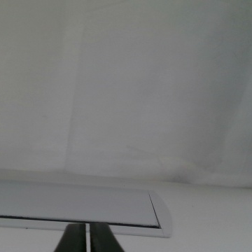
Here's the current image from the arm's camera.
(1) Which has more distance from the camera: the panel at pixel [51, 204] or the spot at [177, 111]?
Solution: I think the spot at [177, 111].
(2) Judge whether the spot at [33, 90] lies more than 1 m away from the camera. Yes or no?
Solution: no
